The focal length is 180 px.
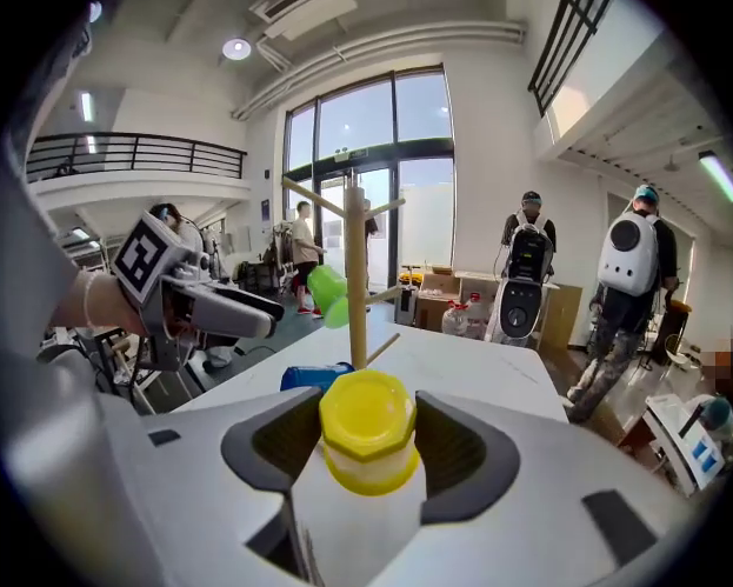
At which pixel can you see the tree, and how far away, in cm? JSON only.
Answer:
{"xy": [357, 288], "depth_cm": 19.4}

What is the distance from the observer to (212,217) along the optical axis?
452.2 centimetres

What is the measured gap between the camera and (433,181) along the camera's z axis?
2397 mm

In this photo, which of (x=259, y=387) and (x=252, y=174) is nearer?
(x=259, y=387)

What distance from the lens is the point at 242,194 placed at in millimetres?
3562

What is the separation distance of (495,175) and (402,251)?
5.815 ft

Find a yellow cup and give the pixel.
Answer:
(370, 432)

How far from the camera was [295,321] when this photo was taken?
254.2 centimetres

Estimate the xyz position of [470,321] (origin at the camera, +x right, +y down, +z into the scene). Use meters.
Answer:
(1.256, 0.339, 1.961)

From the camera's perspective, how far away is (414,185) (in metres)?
2.53

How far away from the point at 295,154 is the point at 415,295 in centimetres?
387.8

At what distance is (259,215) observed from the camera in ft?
11.80

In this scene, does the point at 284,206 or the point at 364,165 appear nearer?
the point at 364,165

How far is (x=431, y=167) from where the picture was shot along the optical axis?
92.67 inches

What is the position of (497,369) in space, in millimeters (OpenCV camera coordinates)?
(332, 193, 369)

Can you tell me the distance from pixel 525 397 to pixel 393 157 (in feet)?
10.78

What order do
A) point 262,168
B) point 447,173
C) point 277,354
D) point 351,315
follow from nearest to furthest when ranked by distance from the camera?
1. point 351,315
2. point 277,354
3. point 447,173
4. point 262,168

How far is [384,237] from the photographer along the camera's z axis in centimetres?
292.9

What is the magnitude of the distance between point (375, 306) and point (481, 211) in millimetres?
2185
